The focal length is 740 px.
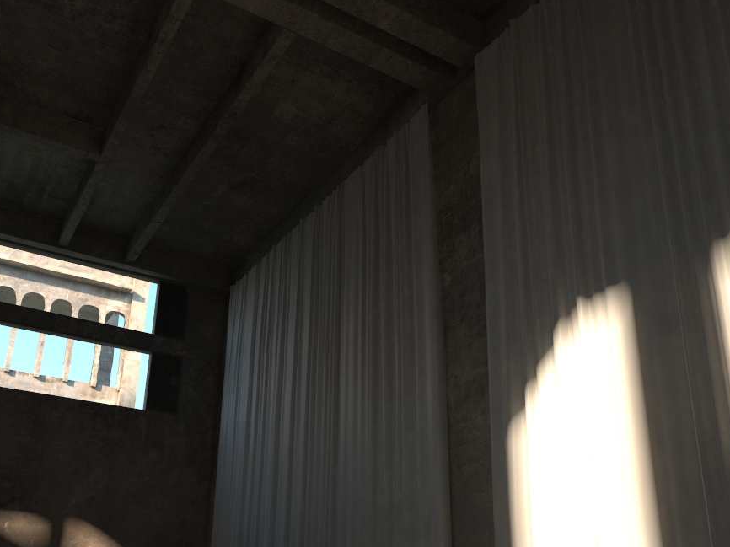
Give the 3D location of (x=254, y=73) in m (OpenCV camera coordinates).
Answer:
(-1.63, -2.90, 11.29)

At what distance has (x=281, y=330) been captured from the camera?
14.1 meters

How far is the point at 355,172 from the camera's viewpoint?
13.1 meters

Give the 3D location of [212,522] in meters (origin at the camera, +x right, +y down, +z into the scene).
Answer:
(-3.27, 5.33, 15.33)

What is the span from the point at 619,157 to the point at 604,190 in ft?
1.15

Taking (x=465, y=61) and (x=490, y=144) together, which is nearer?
(x=490, y=144)

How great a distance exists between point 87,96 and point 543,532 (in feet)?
32.6

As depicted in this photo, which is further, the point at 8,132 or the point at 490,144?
the point at 8,132

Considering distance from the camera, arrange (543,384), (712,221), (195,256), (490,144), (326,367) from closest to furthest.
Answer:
(712,221) < (543,384) < (490,144) < (326,367) < (195,256)

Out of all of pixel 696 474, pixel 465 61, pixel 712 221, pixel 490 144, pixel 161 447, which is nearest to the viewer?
pixel 696 474

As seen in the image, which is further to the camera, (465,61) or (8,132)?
(8,132)

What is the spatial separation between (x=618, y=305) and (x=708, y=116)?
1.87m

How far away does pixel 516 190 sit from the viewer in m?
9.11

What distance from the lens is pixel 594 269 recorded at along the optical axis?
7.73 meters

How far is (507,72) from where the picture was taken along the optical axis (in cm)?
997

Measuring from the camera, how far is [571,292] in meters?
7.96

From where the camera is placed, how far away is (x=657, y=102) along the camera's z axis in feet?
24.9

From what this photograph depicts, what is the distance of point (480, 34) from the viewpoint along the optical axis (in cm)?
1098

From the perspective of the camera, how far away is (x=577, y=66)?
8860 mm

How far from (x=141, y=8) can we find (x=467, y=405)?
7175 mm

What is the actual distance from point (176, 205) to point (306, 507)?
713 cm

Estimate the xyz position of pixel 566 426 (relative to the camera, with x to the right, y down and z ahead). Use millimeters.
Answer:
(2042, 1547, 7393)

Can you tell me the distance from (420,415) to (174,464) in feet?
26.7
